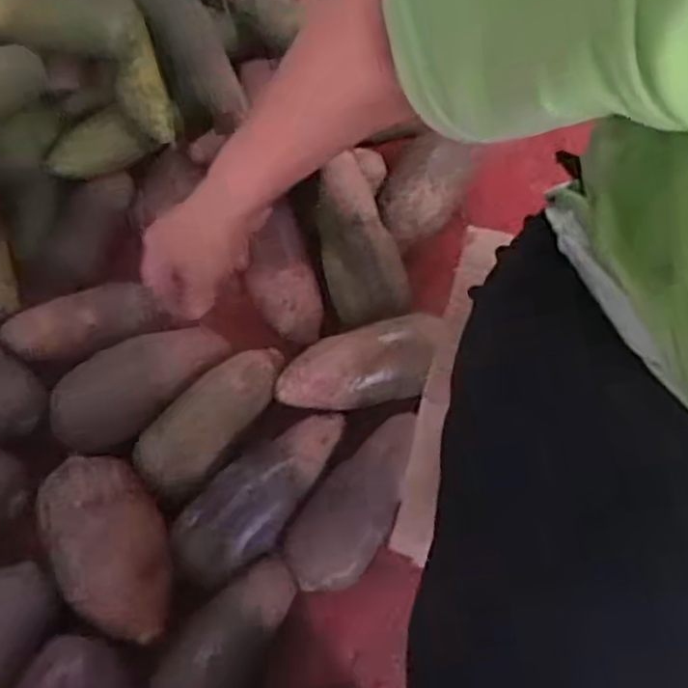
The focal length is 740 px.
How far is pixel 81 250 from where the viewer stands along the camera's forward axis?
2.591 ft

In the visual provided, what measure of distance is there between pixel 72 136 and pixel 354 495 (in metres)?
0.452

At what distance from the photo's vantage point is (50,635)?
578 mm

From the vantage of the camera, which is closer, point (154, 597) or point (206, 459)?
point (154, 597)

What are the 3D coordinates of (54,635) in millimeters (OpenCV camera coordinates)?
(-235, 236, 579)

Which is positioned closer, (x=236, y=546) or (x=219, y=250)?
(x=219, y=250)

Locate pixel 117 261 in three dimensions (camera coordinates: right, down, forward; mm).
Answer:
(-258, -94, 817)

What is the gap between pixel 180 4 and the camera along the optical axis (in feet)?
2.654

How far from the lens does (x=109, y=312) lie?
2.238 feet

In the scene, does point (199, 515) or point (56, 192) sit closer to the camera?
point (199, 515)

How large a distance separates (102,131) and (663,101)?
0.662m

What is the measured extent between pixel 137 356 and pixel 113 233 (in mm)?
203

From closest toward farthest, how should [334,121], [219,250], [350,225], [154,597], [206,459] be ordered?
[334,121], [219,250], [154,597], [206,459], [350,225]

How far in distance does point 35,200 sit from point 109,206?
8.0 cm

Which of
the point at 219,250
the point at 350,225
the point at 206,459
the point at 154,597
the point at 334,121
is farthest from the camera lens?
the point at 350,225

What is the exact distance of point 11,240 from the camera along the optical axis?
73.7cm

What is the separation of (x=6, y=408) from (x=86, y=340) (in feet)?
0.314

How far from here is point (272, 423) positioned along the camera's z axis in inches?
26.46

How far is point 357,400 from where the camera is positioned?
676mm

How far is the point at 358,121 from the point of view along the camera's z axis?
0.405 metres

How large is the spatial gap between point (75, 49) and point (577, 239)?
52.9 cm

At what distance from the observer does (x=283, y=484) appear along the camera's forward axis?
63.4 centimetres

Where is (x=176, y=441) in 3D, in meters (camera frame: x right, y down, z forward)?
(-0.149, 0.086, 0.640)
